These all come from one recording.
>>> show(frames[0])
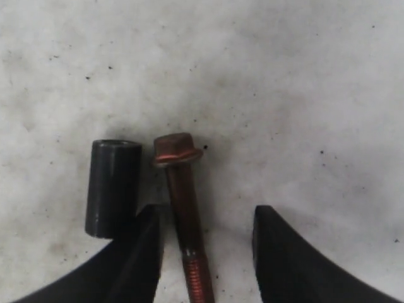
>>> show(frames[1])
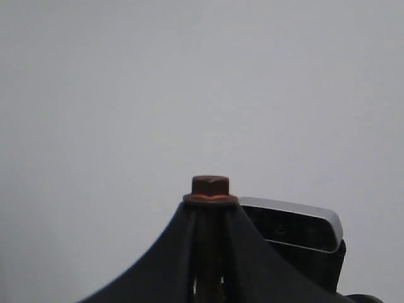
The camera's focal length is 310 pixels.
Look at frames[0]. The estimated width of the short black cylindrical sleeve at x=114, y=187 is 1.7 cm.
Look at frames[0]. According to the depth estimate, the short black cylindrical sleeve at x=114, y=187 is 10.9 cm from the camera.
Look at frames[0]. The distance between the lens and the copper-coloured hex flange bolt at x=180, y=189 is 11.3 cm.
